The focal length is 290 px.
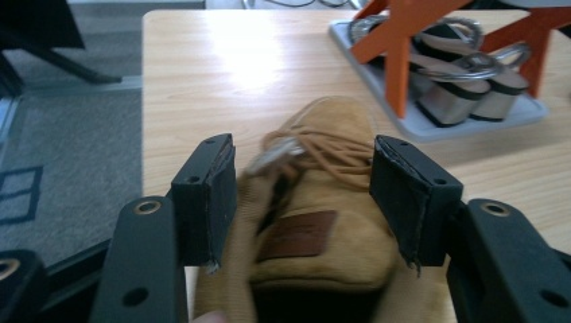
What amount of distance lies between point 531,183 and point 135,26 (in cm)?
167.1

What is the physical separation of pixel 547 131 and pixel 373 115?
24.9 cm

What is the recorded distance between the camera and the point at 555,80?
1.583 ft

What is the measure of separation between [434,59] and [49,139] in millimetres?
1175

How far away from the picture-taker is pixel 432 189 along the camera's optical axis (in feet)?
0.250

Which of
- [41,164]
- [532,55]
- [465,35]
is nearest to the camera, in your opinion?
[532,55]

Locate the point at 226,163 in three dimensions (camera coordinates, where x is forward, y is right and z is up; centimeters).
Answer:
(9.4, -1.9, -0.1)

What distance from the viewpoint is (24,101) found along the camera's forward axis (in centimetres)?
106.5

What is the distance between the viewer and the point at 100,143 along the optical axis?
3.308ft

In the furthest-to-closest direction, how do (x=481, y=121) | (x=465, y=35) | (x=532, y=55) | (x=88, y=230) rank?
1. (x=88, y=230)
2. (x=465, y=35)
3. (x=532, y=55)
4. (x=481, y=121)

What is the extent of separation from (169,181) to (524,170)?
1.306 feet

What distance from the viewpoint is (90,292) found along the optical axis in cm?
6.5

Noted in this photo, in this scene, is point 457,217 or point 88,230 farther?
point 88,230

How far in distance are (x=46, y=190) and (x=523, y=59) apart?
3.846 feet

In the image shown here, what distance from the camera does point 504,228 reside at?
65 mm

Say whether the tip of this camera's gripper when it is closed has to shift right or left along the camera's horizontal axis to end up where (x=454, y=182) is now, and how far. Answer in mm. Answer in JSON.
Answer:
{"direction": "right", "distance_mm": 35}

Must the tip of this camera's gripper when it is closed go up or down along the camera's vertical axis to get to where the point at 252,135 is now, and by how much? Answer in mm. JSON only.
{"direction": "up", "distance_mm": 30}

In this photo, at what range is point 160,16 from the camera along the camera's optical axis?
1.411 feet

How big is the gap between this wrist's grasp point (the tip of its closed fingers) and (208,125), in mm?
227

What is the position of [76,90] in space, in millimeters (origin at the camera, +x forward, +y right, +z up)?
(1129, -815, 275)

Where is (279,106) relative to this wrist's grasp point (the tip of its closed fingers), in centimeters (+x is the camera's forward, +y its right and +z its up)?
(23.7, -1.7, 6.7)

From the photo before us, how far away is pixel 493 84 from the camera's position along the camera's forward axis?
33.5cm

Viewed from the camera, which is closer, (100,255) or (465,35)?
(100,255)

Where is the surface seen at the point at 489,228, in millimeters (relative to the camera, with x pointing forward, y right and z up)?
(65, 46, -15)

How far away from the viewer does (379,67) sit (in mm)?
410

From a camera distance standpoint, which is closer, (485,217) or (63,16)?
(485,217)

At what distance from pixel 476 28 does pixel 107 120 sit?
1138 millimetres
